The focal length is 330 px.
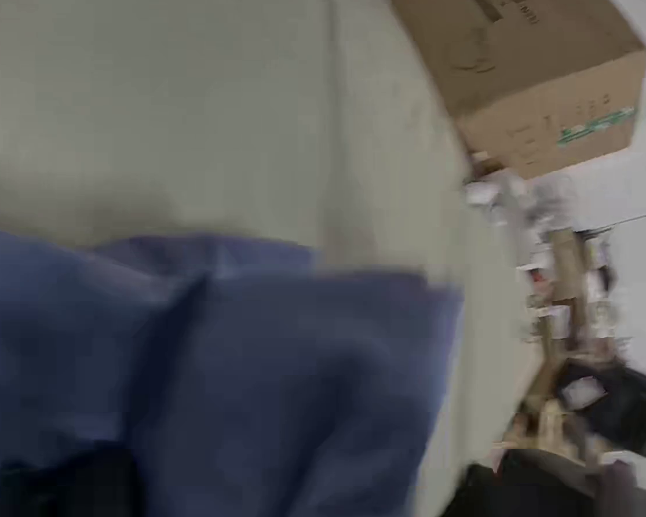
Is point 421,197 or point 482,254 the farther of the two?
point 482,254

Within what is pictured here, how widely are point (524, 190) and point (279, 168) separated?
2.989 feet

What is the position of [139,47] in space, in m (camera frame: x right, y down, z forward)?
(-0.096, -0.117, 0.138)

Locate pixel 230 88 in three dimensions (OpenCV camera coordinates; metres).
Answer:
(-0.054, -0.104, 0.180)

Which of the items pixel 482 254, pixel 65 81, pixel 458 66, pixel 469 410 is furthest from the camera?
pixel 458 66

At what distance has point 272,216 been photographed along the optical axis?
0.583ft

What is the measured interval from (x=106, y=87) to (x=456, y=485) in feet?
1.423

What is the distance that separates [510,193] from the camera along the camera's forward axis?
820 mm

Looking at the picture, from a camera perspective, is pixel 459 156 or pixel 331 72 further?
pixel 459 156

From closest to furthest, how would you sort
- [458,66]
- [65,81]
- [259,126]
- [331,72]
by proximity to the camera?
[65,81] < [259,126] < [331,72] < [458,66]

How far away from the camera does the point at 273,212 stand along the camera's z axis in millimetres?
179

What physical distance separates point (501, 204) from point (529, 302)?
1.018ft

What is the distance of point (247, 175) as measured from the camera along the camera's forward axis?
0.171 metres

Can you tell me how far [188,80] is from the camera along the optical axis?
0.157 metres

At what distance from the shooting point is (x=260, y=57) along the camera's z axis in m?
0.210

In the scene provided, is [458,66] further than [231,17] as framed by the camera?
Yes

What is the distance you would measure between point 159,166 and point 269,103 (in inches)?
3.89

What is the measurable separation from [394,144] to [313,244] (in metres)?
0.200

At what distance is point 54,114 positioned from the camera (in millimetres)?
100

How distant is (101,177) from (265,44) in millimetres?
174

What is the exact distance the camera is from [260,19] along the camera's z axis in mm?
226

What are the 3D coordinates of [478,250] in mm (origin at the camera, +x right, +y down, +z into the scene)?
(251, -18, 496)

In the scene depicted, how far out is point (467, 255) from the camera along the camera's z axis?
437 millimetres
